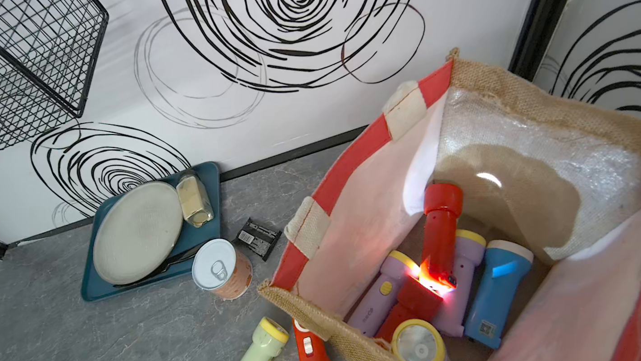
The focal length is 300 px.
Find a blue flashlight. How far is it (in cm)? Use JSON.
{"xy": [497, 293], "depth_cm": 35.0}
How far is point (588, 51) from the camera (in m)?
0.386
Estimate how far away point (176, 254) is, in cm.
56.1
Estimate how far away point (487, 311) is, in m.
0.347
